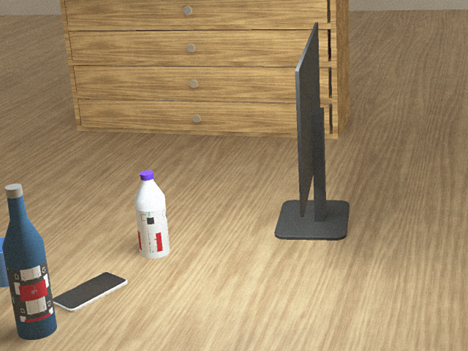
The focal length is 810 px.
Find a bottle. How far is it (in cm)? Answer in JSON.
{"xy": [27, 271], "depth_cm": 150.6}
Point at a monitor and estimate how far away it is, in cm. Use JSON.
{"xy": [311, 161], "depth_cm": 189.9}
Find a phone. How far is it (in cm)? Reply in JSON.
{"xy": [89, 292], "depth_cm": 170.5}
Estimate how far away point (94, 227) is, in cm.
203.8
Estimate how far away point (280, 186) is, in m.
2.218
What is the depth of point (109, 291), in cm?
170.6
